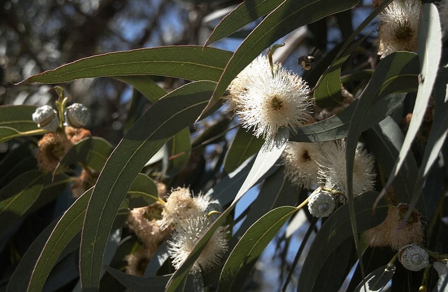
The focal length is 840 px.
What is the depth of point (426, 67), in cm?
42.1
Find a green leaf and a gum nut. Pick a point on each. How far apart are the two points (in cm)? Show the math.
Green leaf: at (143, 65), depth ≈ 50.0 cm
Gum nut: at (414, 257), depth ≈ 49.1 cm
Offset across the image ≈ 19.5 cm
Depth offset = 50.0 − 49.1 = 0.9 cm
Distance = √(offset across the image² + depth offset²) = √(19.5² + 0.9²) = 19.5 cm
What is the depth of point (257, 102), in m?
0.49
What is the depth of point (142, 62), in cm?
49.9
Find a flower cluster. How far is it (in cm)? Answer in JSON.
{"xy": [269, 99], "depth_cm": 48.6}
